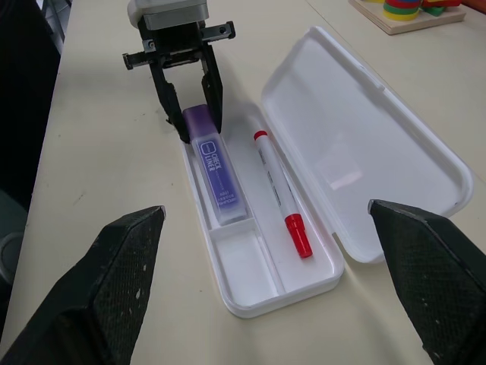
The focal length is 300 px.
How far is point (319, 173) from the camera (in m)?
0.244
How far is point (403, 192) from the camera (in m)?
0.187
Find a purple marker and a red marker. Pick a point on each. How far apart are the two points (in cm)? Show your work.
Purple marker: at (215, 165), depth: about 25.4 cm
Red marker: at (285, 201), depth: about 24.2 cm
Offset in the image plane: about 6.5 cm
Depth offset = 25.4 - 24.2 = 1.2 cm
Straight-line distance = sqrt(offset in the image plane^2 + depth offset^2) = sqrt(6.5^2 + 1.2^2) = 6.6 cm
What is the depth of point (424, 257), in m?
0.072
